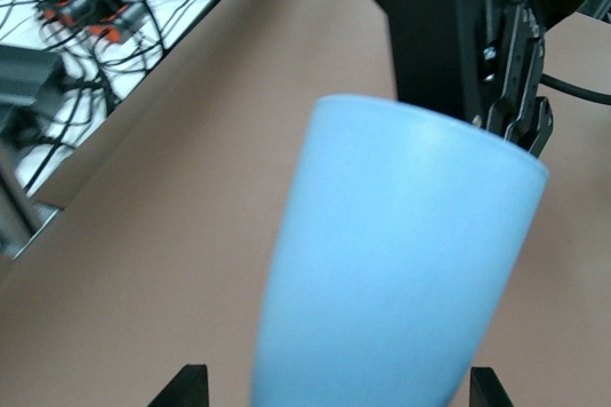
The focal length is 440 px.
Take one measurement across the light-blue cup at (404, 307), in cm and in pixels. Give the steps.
Physical span: about 8.2 cm
Endpoints: (272, 266), (483, 332)
Span in pixels = sqrt((483 - 272)^2 + (332 - 266)^2) = 221 px
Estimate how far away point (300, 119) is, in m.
0.733
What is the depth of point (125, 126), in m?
0.637
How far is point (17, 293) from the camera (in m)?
0.463
